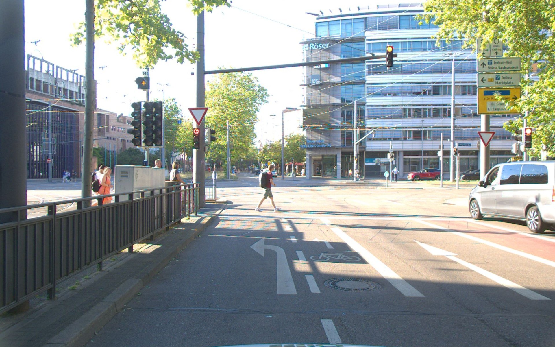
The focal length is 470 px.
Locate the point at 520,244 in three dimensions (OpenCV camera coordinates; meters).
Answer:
(5.16, 1.51, 10.10)

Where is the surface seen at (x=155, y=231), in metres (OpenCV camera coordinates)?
(-2.56, 1.18, 9.42)

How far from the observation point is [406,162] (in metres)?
77.6

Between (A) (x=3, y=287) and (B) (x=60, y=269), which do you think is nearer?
(A) (x=3, y=287)

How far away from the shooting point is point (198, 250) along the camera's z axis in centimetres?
885

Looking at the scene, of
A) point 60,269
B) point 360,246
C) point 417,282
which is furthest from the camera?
point 360,246

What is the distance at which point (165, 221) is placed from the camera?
1096 centimetres

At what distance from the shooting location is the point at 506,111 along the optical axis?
2240 cm

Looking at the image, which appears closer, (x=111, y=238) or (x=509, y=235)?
(x=111, y=238)

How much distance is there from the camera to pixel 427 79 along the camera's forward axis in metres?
71.7

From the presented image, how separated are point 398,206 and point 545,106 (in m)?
9.75

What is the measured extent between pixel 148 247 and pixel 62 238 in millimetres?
3210

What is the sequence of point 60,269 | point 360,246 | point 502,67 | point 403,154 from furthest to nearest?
1. point 403,154
2. point 502,67
3. point 360,246
4. point 60,269

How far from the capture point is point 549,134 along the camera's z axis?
22839 millimetres

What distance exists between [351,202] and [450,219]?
780cm

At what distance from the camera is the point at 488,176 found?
1525 centimetres

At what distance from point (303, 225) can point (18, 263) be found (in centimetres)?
945

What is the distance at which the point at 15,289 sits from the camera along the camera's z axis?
162 inches

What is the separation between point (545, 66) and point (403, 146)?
160 feet

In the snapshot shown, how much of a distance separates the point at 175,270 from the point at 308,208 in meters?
12.5

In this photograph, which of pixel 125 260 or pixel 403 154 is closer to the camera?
pixel 125 260

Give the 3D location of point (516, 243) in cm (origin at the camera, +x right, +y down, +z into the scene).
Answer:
(508, 151, 1010)

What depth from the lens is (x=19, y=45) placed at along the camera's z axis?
4416 millimetres
